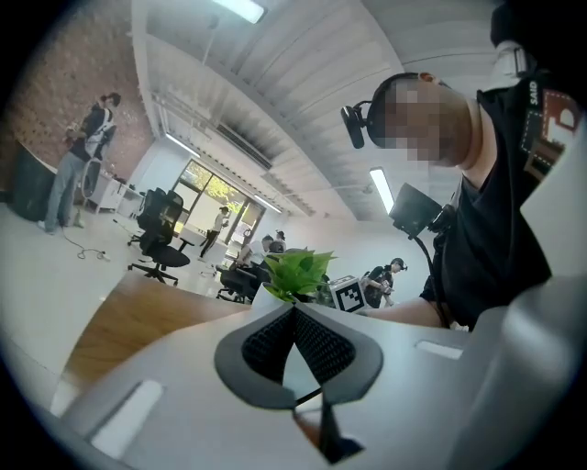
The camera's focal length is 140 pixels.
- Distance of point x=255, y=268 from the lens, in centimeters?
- 208 centimeters
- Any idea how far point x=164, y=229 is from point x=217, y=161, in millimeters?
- 3787 millimeters
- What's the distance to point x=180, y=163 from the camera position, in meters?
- 3.54 meters
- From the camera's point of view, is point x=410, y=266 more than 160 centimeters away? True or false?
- true
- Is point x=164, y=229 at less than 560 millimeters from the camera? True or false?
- false
